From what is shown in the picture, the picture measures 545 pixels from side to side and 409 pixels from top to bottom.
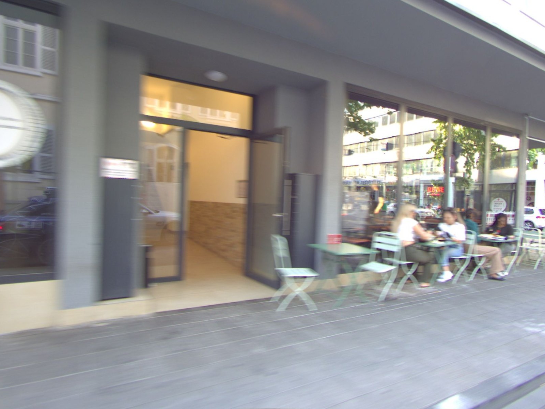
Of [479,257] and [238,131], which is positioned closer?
[238,131]

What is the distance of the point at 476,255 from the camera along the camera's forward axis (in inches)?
263

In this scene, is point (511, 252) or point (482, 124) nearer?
point (511, 252)

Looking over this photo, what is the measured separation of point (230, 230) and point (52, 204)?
11.9 feet

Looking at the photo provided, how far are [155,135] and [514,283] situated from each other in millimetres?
9800

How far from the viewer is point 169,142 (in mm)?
10235

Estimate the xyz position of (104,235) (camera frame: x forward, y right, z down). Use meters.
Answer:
(3.71, -1.86, 0.33)

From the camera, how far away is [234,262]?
6.51 m

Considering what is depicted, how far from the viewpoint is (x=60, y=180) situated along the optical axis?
133 inches

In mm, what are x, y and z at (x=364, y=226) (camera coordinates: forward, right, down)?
(6081, 1673, 388)

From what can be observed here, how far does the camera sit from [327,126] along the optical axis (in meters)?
5.13

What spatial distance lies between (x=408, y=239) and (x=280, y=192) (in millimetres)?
2321

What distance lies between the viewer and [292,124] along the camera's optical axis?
5470 millimetres

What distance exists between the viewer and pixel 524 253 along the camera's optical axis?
373 inches

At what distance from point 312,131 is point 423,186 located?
3965 cm

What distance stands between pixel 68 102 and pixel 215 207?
4285mm

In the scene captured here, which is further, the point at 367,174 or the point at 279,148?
the point at 367,174

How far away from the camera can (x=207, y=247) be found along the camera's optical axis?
25.8 feet

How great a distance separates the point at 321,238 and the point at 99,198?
308cm

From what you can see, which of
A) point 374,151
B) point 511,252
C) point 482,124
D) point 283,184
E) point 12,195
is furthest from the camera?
point 374,151

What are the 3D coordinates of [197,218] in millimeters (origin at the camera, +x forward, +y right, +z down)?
(8627, -1939, 347)

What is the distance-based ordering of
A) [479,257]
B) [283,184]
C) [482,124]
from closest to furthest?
[283,184] → [479,257] → [482,124]

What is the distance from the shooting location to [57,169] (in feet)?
11.1
